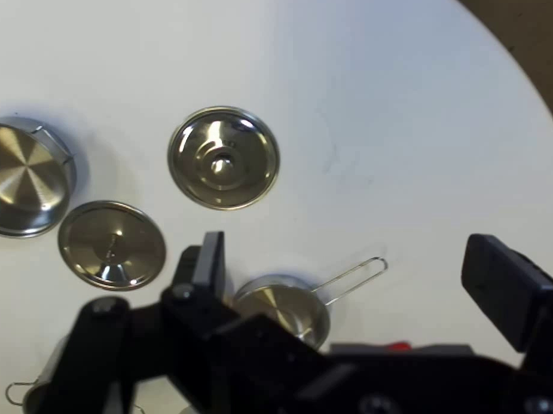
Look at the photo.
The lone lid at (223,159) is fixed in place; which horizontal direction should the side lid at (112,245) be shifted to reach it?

right

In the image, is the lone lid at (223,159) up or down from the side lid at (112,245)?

up

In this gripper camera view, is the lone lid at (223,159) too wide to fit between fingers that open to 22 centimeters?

no

